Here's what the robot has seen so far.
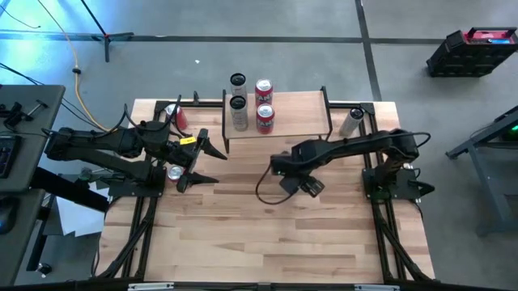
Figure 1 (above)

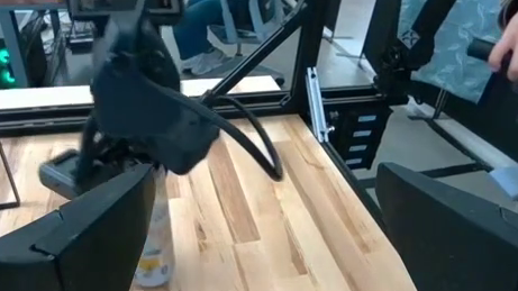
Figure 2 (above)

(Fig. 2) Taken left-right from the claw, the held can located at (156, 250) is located 10.2 cm left.
